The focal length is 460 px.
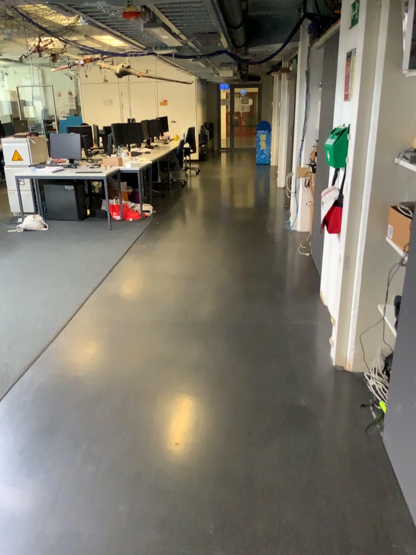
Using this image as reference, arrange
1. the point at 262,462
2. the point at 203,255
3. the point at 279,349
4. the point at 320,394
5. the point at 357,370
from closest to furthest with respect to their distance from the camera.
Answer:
the point at 262,462 → the point at 320,394 → the point at 357,370 → the point at 279,349 → the point at 203,255

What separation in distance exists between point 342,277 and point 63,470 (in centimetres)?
175

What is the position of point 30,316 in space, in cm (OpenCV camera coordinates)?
(-138, 35, 360)

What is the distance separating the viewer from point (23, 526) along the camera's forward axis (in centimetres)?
178

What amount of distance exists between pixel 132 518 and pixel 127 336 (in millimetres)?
1576

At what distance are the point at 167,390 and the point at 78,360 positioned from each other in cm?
70

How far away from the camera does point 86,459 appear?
2127mm

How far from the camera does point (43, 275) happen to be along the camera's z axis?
174 inches

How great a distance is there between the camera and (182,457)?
213 centimetres

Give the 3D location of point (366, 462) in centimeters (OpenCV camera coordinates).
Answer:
(73, 87, 210)

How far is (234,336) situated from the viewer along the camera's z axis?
3252 millimetres

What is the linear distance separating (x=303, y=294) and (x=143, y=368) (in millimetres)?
1658

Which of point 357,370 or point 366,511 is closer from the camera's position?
point 366,511

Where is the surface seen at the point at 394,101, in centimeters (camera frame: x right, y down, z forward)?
(90, -82, 222)

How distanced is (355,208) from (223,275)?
2043 millimetres

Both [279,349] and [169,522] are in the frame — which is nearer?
[169,522]

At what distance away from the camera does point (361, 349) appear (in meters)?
2.73

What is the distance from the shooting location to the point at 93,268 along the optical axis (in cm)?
458

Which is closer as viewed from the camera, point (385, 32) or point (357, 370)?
point (385, 32)

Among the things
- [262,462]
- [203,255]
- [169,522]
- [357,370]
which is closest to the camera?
[169,522]

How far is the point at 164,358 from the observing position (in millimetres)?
2992

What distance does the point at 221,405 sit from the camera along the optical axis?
251cm

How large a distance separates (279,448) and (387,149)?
156 centimetres
